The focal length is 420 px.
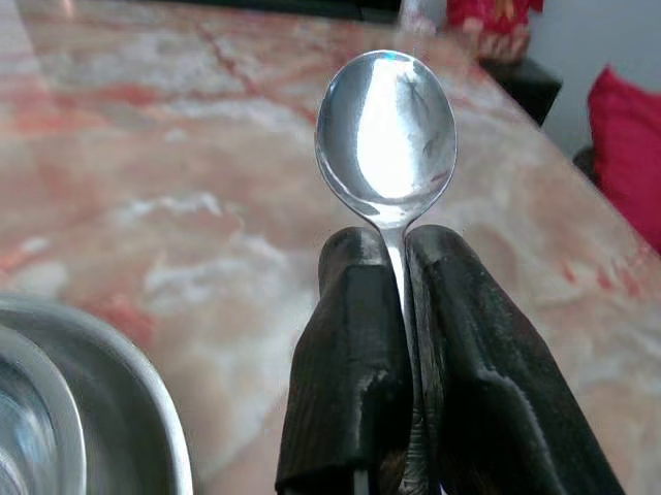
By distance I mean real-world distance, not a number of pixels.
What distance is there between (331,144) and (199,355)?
0.12 metres

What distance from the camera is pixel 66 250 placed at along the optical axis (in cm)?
22.8

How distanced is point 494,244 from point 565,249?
51mm

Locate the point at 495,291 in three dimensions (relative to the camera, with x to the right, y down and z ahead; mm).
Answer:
(28, 8, 70)

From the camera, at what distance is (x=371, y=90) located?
0.12m

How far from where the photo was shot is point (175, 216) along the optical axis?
0.851 feet

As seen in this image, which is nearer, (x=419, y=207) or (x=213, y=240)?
(x=419, y=207)

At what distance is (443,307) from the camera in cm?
6.7

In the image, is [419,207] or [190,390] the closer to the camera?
[419,207]

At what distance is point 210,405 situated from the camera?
17.1cm

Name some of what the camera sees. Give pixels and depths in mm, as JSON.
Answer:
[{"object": "spoon", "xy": [388, 130], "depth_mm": 115}]

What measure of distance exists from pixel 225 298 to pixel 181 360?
40 millimetres

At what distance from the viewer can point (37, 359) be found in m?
0.12

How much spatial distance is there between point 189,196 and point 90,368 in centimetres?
15.2

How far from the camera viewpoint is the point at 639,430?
185mm

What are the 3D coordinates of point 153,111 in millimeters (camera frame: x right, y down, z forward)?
(-152, -115, 361)

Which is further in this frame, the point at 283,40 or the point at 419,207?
the point at 283,40

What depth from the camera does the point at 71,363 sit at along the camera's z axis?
141mm
